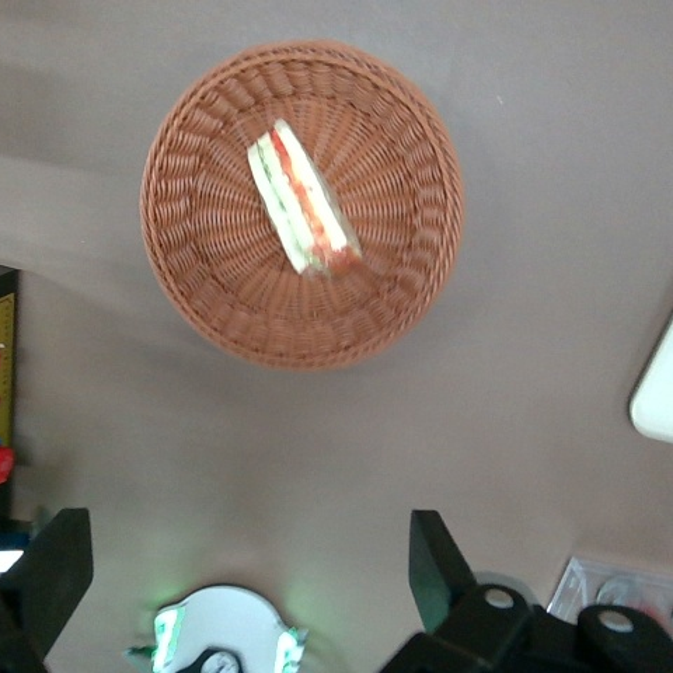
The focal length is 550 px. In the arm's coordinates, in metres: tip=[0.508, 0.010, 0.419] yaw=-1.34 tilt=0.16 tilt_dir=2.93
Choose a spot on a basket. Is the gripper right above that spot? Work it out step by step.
Basket: pixel (194, 267)
Where the gripper would land: (308, 273)
Offset right in the image ≈ -0.114 m
Offset up in the image ≈ 0.008 m
Image right, in the arm's axes = (cos(yaw), sin(yaw)) = (cos(-1.34), sin(-1.34)) = (0.229, -0.973)
Image up, in the arm's axes = (-sin(yaw), cos(yaw)) = (0.973, 0.229)
Move = offset right × image right + offset up × image up = -0.114 × (0.229, -0.973) + 0.008 × (0.973, 0.229) = (-0.018, 0.113) m
Goal = tip + move = (0.508, 0.010) + (-0.018, 0.113) = (0.490, 0.123) m
Distance to move = √((-0.018)² + 0.113²) = 0.114 m
Lined up (within 0.02 m)? 0.114 ≥ 0.02, so no
